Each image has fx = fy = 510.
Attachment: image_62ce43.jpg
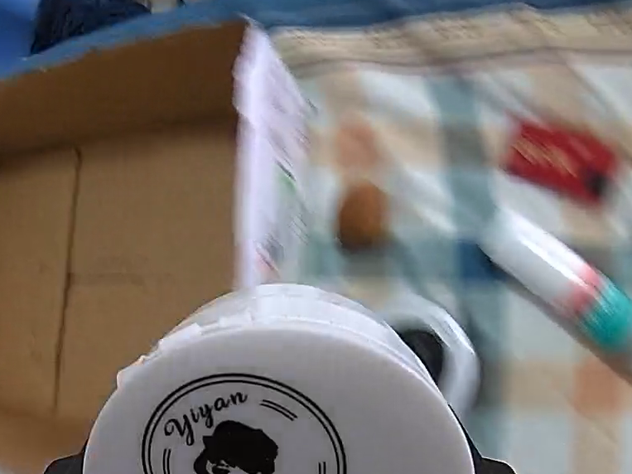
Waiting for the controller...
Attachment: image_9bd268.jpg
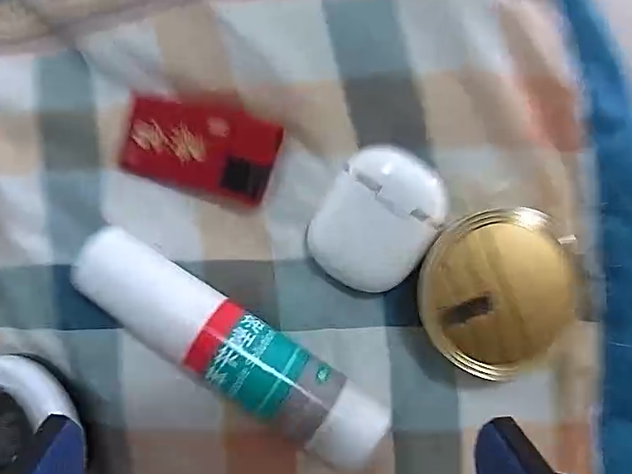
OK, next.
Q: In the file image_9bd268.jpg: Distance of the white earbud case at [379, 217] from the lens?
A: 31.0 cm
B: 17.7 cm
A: B
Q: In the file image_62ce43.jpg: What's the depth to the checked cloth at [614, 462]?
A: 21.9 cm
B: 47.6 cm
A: A
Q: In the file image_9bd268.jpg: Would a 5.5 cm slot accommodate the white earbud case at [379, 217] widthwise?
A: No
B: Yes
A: B
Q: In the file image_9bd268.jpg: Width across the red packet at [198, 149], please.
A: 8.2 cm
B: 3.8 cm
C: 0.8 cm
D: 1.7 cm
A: B
